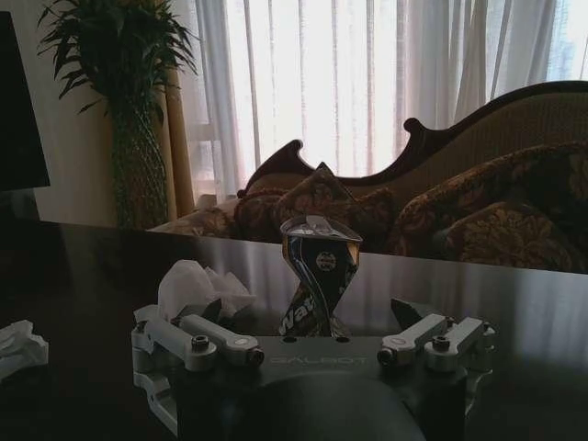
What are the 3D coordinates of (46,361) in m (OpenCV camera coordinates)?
(-0.180, 0.103, 0.264)

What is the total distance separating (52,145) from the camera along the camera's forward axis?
2.375m

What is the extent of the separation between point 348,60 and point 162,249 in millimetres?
1964

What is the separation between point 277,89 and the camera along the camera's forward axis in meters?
2.335

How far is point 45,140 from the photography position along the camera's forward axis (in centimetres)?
233.0

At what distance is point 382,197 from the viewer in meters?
1.470

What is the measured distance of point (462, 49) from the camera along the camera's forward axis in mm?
1889

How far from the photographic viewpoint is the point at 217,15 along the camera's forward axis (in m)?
2.370

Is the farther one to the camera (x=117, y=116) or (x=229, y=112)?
(x=229, y=112)

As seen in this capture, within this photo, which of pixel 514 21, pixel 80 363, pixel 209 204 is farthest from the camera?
pixel 209 204

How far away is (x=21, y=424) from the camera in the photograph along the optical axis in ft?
0.697

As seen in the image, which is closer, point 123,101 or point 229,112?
point 123,101

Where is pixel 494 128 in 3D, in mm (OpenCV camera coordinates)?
(791, -366, 1379)

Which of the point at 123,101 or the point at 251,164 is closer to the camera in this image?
the point at 123,101

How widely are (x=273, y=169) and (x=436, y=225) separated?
0.862 meters

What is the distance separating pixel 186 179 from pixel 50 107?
3.205 ft

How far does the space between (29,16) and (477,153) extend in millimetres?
2638

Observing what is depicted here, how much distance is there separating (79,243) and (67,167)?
2302 millimetres

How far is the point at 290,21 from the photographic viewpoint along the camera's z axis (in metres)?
2.192

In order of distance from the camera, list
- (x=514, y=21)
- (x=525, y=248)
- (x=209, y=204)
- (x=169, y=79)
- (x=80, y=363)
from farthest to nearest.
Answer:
(x=209, y=204), (x=169, y=79), (x=514, y=21), (x=525, y=248), (x=80, y=363)

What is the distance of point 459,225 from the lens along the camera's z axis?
118.5 cm

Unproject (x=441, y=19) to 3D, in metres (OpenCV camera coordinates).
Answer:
(0.799, -1.073, 1.881)

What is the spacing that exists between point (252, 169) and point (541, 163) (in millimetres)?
1778
